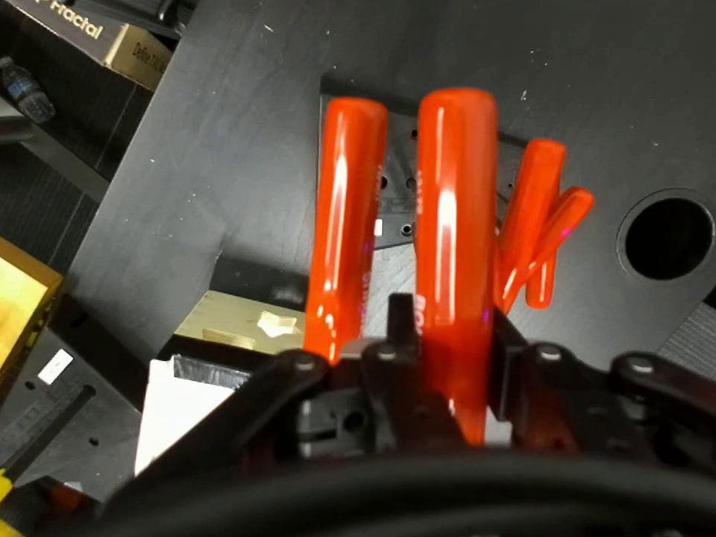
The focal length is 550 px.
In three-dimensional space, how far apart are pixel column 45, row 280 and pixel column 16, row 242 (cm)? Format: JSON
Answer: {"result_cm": 95.0}
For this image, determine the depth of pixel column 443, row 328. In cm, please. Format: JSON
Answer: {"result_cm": 14.6}
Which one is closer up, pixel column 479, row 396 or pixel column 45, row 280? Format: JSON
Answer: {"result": "pixel column 479, row 396"}
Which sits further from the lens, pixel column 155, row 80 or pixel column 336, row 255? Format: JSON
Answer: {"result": "pixel column 155, row 80"}
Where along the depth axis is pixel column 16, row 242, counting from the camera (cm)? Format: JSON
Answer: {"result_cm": 126.8}
